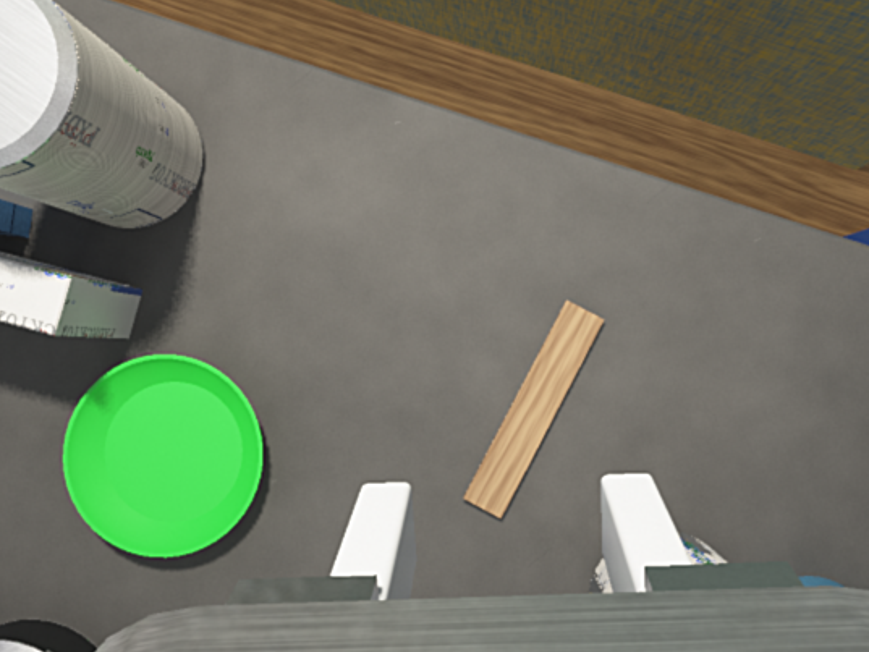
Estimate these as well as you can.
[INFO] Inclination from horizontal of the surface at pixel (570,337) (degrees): 0
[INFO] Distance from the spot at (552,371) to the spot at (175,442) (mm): 174
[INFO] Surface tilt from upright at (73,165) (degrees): 0
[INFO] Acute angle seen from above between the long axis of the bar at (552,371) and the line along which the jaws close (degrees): 60
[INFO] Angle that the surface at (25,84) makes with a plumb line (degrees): 90
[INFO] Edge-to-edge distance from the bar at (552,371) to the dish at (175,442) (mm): 90
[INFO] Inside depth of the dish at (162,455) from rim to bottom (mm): 12
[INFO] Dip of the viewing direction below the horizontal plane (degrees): 86
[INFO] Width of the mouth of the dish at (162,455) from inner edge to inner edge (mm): 85
